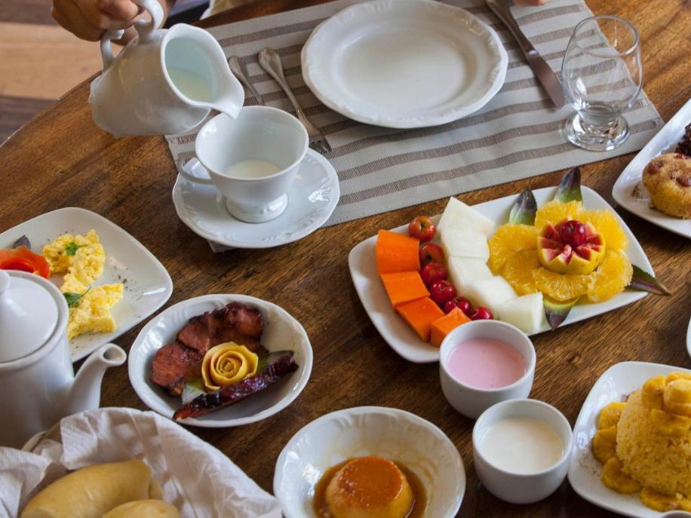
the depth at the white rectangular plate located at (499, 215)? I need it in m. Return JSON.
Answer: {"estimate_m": 1.38}
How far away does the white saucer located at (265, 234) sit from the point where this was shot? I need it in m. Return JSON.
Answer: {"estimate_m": 1.35}
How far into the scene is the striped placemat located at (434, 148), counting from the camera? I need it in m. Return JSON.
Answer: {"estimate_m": 1.46}
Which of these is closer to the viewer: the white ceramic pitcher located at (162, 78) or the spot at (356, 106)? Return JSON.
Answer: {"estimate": "white ceramic pitcher located at (162, 78)"}
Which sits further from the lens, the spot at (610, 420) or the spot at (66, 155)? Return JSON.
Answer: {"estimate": "spot at (66, 155)"}
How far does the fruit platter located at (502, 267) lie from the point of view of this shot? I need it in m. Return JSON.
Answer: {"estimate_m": 1.33}
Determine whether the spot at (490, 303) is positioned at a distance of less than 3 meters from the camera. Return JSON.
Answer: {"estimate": true}
